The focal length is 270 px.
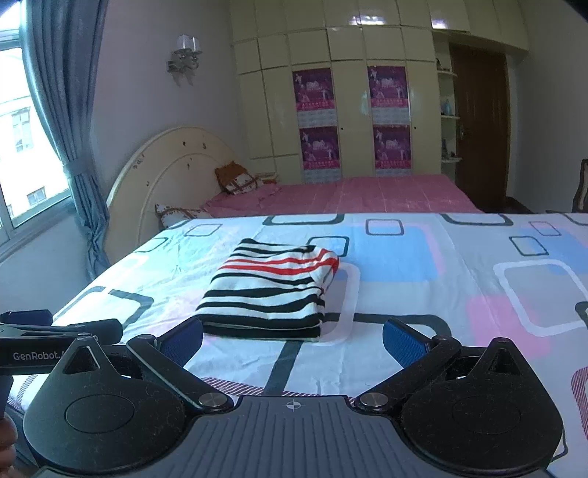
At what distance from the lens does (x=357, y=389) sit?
12.09 inches

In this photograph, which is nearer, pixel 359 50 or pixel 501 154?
pixel 359 50

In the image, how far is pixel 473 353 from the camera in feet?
0.24

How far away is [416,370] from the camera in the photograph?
6.8 centimetres

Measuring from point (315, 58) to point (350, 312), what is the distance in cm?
264.4

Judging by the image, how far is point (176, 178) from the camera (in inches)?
62.18

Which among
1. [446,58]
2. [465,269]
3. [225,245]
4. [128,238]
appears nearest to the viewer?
[465,269]

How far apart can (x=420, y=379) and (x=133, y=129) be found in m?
1.67

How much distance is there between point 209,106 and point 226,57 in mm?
709

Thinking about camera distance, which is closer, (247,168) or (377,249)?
(377,249)

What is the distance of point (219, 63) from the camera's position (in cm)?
202.6

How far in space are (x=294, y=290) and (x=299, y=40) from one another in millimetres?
2716

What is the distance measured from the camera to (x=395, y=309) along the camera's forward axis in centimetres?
43.6

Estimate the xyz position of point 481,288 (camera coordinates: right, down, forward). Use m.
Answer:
(0.361, 0.068, 0.436)

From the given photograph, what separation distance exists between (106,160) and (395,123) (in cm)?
247.4

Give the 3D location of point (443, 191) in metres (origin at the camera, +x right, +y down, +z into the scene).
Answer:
(1.019, -0.425, 1.654)

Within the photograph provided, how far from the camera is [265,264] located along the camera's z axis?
52.9 cm

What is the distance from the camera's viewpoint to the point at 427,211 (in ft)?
4.54

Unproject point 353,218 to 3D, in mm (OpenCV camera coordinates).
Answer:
(175, -105, 805)

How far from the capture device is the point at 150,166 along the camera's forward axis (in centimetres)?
133.5

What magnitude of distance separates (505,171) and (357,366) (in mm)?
3732

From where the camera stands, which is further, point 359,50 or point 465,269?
point 359,50

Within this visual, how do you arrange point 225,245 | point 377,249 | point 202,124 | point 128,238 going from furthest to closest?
point 202,124 > point 128,238 > point 225,245 > point 377,249
